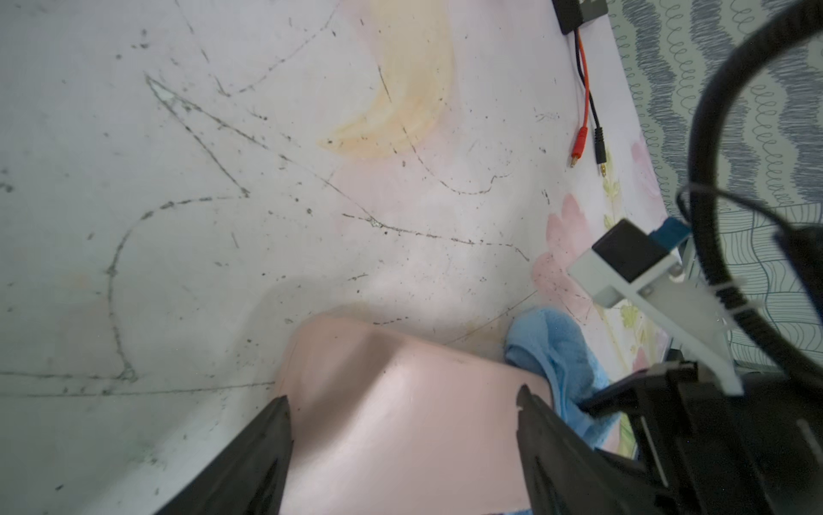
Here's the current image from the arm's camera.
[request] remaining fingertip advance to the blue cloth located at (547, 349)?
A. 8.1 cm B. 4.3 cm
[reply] A.
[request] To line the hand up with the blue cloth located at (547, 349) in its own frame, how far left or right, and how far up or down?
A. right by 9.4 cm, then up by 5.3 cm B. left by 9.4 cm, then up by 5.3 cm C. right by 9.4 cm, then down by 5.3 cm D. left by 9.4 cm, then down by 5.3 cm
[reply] C.
